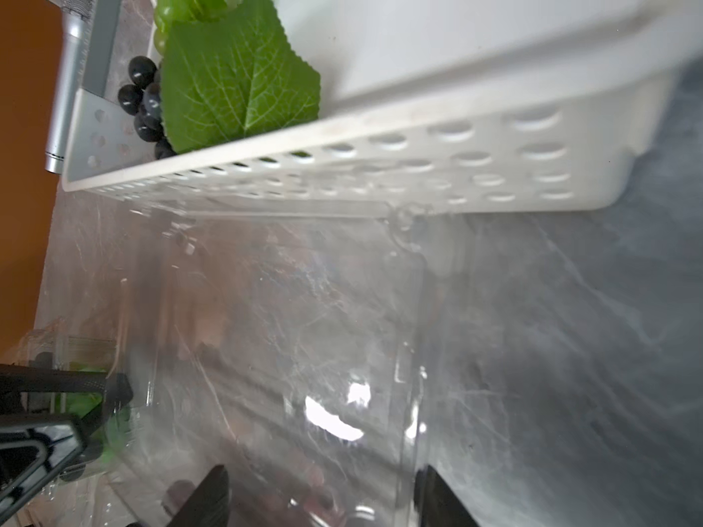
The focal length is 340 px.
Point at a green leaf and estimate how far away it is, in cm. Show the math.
Pixel: (239, 88)
Opposite edges: (162, 89), (297, 55)
Apparent span = sqrt((297 - 162)**2 + (89 - 55)**2) = 139 px
True span ~ 6.3 cm
Distance = focal length * true span / apparent span = 340 * 6.3 / 139 = 15.4 cm
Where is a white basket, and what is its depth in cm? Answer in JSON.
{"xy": [446, 115], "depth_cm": 6.4}
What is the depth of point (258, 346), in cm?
21.0
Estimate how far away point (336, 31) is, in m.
0.192
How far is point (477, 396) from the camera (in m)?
0.131
